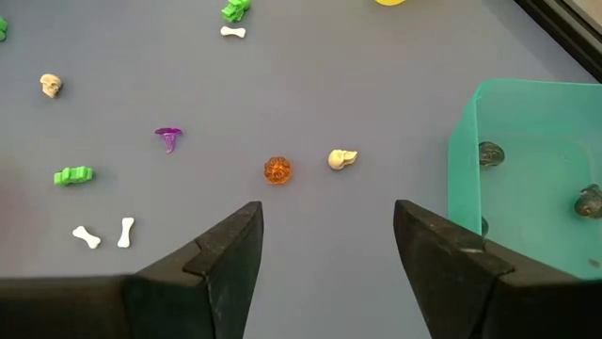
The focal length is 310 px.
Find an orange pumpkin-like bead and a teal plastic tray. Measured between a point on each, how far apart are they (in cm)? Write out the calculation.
Orange pumpkin-like bead: pixel (277, 169), depth ~ 25.8 cm
Teal plastic tray: pixel (527, 169), depth ~ 24.6 cm
Offset across the image ~ 20.3 cm
Depth offset = 25.8 - 24.6 = 1.2 cm
Straight-line distance = sqrt(offset across the image**2 + depth offset**2) = sqrt(20.3**2 + 1.2**2) = 20.3 cm
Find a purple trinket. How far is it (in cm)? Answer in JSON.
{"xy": [168, 138], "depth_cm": 28.3}
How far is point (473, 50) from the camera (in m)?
0.29
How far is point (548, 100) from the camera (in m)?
0.21
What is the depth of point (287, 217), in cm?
25.4
